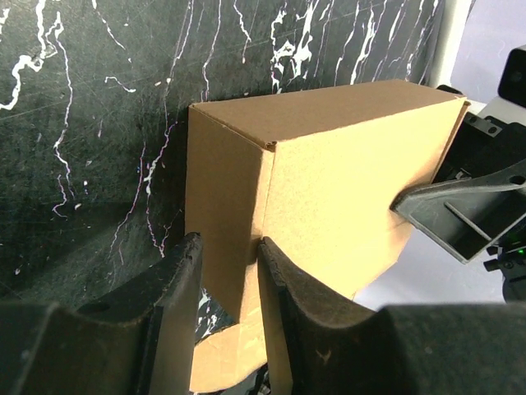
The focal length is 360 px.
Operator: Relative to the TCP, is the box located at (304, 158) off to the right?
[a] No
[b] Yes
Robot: [b]
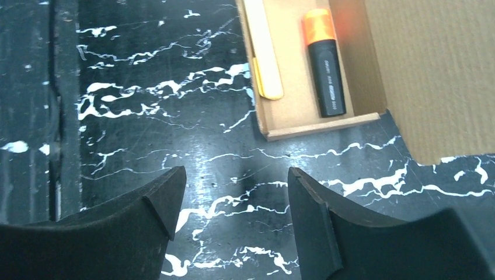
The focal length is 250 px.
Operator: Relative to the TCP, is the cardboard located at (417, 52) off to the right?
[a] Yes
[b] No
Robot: [a]
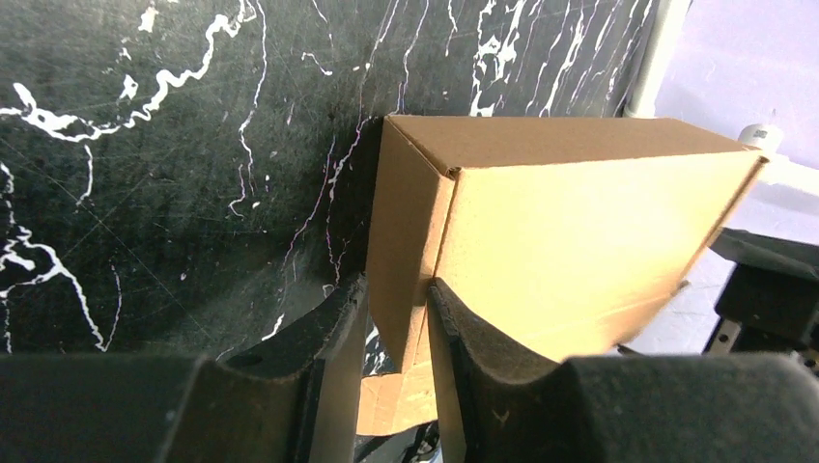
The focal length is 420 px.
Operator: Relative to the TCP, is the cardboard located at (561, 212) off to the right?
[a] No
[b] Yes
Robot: [b]
